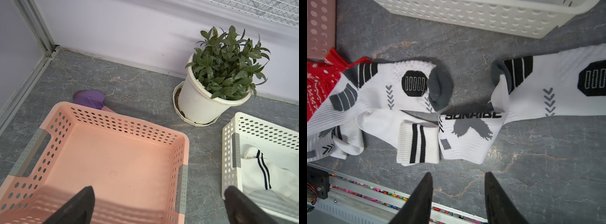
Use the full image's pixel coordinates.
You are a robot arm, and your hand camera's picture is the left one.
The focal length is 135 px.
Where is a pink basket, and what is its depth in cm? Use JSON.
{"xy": [108, 166], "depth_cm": 32.3}
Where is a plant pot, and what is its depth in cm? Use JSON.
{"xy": [197, 104], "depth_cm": 34.4}
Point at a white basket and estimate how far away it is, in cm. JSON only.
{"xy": [274, 133], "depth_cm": 40.4}
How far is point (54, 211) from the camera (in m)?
0.269
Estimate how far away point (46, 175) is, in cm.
28.4
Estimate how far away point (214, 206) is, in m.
0.329
